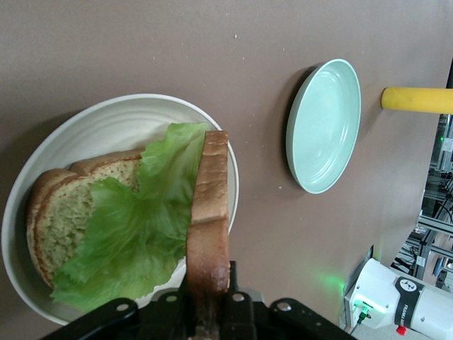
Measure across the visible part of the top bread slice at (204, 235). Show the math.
True span ~ 2.0 cm
Edges: (187, 235), (228, 235)
Span in pixels = 228 - 187 = 41 px
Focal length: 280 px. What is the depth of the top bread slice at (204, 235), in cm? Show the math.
Distance = focal length * true span / span in pixels = 280 * 2.0 / 41 = 13.7 cm
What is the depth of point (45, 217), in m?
0.180
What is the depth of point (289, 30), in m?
0.341
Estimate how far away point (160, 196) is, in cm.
22.0
